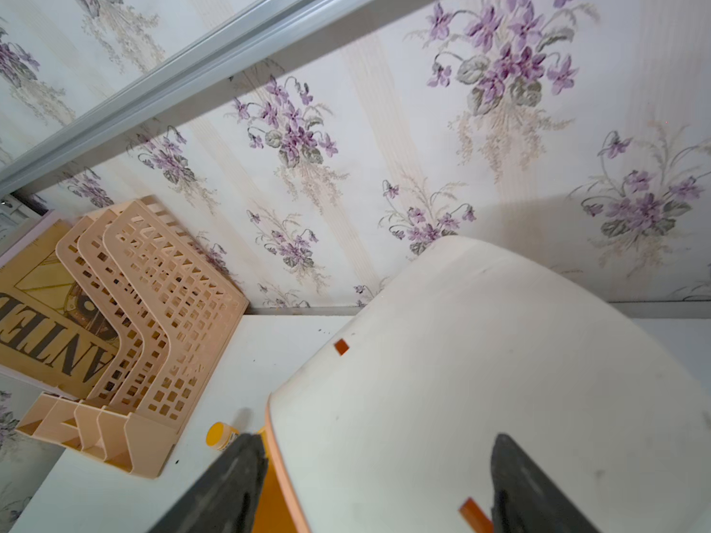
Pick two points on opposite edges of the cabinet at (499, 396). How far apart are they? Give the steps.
Physical size ≈ 22.1 cm
Edge pixels: (269, 396), (708, 396)
Apparent size = 708 − 269 = 439 px
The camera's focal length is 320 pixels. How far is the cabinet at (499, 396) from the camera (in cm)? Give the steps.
Distance from the camera = focal length × physical size / apparent size = 320 × 22.1 / 439 = 16.1 cm
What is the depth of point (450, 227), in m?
0.402
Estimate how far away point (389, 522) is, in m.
0.132
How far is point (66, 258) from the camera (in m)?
0.547
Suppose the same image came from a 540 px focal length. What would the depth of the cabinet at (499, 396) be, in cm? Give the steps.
Distance from the camera = focal length × physical size / apparent size = 540 × 22.1 / 439 = 27.2 cm
